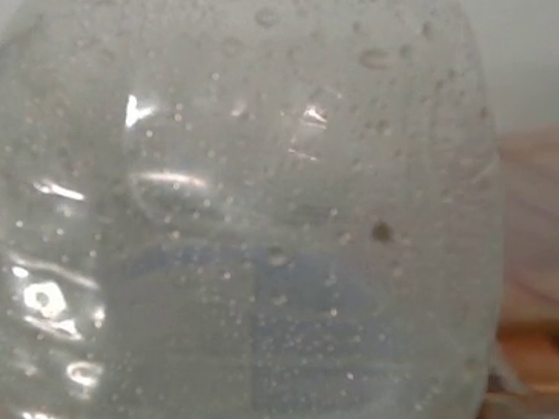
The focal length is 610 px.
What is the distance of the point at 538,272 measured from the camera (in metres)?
0.339

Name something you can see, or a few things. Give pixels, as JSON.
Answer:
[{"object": "bottle", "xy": [228, 224]}]

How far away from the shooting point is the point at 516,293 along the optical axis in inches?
13.99

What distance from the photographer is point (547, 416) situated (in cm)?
32.8

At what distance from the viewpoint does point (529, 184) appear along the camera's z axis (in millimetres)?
293

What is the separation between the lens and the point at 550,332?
1.189ft

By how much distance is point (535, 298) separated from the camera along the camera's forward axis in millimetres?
358

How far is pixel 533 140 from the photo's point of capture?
28.1 cm
